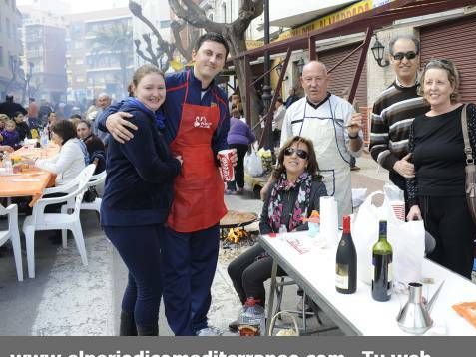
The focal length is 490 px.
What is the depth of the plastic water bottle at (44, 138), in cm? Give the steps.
Edges: (45, 129), (43, 147)
Actual span ≈ 36.2 cm
Span in pixels = √((45 − 43)² + (147 − 129)²) = 18 px
Distance = focal length × actual span ÷ span in pixels = 490 × 36.2 ÷ 18 = 985.4 cm
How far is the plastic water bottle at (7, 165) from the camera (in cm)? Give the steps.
Edges: (6, 152), (6, 175)
Actual span ≈ 29.5 cm
Span in pixels = 175 − 152 = 23 px
Distance = focal length × actual span ÷ span in pixels = 490 × 29.5 ÷ 23 = 628.5 cm
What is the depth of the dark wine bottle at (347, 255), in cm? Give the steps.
Edges: (346, 216), (346, 294)
Actual span ≈ 33.8 cm
Span in pixels = 294 − 216 = 78 px
Distance = focal length × actual span ÷ span in pixels = 490 × 33.8 ÷ 78 = 212.3 cm
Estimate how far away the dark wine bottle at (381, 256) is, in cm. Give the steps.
Edges: (382, 220), (381, 302)
Actual span ≈ 34.2 cm
Span in pixels = √((382 − 381)² + (302 − 220)²) = 82 px
Distance = focal length × actual span ÷ span in pixels = 490 × 34.2 ÷ 82 = 204.4 cm
